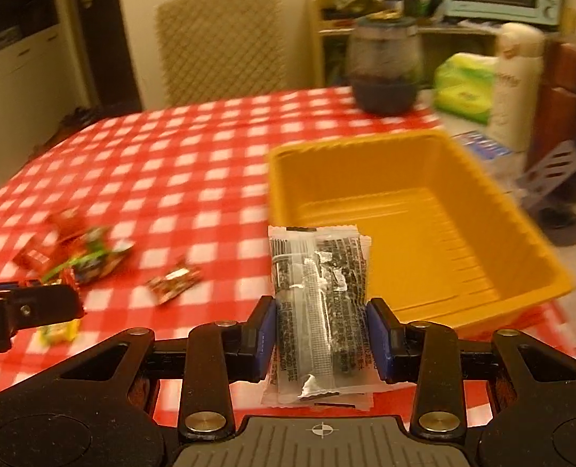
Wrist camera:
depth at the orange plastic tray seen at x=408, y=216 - 17 in.
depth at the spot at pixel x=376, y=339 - 4 in.
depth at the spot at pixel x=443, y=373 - 3 in.
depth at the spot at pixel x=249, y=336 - 4 in.
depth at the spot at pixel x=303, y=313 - 5 in.
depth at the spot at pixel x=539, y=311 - 12 in.
